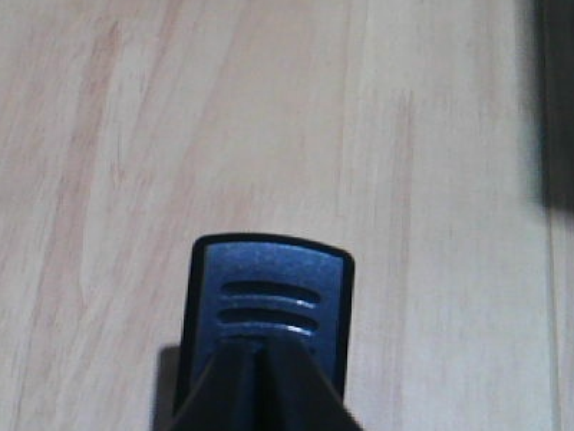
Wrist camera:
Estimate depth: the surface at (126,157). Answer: About 23.7 centimeters
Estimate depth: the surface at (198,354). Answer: About 12.2 centimeters
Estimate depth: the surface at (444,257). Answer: About 23.0 centimeters
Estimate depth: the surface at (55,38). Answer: About 25.8 centimeters
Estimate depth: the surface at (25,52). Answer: About 25.4 centimeters
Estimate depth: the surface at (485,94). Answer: About 26.2 centimeters
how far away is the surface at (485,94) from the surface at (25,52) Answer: About 16.9 centimeters
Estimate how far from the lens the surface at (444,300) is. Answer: About 22.4 centimeters
